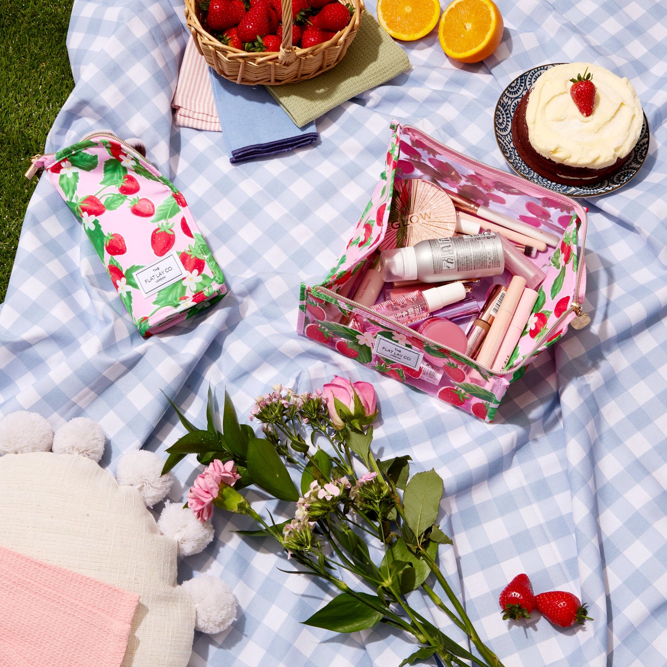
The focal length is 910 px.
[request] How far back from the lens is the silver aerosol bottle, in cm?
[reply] 93.8
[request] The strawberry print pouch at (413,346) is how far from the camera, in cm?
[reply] 91.3
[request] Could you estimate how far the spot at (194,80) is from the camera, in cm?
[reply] 108.3
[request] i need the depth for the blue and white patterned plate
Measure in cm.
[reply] 102.9
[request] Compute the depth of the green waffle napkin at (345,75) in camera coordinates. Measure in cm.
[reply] 108.5
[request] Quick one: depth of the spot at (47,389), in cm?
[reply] 94.9
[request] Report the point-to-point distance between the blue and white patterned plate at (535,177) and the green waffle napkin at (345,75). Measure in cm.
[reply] 25.6
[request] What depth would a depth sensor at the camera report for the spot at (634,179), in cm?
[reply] 107.0
